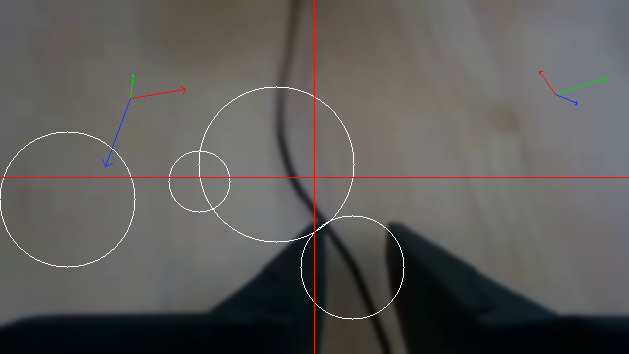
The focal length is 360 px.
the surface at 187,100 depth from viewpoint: 131 millimeters
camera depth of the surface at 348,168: 121 millimeters
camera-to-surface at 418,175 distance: 119 millimeters
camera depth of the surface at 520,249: 111 millimeters
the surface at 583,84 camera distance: 124 millimeters
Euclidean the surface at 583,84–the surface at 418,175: 68 millimeters
